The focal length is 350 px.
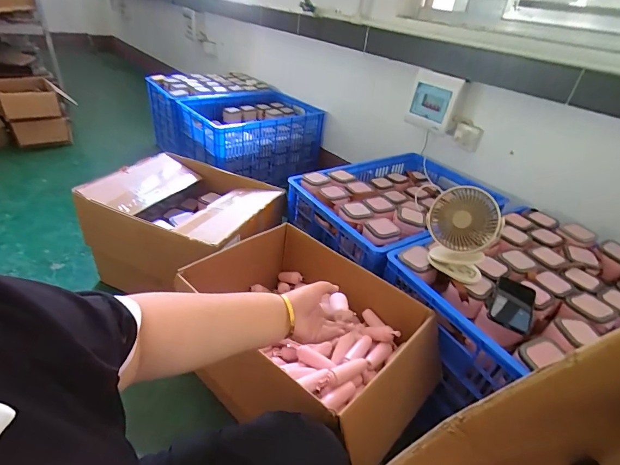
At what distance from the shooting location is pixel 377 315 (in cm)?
89.5

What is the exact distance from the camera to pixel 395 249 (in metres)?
0.889

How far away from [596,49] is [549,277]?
0.734 metres

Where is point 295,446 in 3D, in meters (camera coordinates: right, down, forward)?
(-0.019, 0.280, 0.455)

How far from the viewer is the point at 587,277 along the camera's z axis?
85.0cm

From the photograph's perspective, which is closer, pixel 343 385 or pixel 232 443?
pixel 232 443

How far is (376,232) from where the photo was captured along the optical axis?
927 mm

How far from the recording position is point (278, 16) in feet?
4.980

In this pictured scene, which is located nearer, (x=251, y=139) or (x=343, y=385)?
(x=343, y=385)

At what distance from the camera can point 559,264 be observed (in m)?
0.877

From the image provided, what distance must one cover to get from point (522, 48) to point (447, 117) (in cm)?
29.8

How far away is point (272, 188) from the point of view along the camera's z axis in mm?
1120

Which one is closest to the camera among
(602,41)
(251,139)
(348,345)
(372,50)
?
(348,345)

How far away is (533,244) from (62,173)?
1.893 m

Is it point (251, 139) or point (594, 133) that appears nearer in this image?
point (594, 133)

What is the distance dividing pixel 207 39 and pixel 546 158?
1.703m

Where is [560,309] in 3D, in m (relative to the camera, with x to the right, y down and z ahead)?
(0.556, 0.170, 0.773)

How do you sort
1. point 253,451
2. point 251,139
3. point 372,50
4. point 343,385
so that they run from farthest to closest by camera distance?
point 251,139 > point 372,50 > point 343,385 > point 253,451

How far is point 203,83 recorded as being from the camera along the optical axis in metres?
1.671

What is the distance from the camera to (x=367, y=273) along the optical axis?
2.888 feet

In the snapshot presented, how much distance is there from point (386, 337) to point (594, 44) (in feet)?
3.507

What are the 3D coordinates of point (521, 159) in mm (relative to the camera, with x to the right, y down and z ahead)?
(730, -251, 1200)

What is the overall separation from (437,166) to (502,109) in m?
0.304
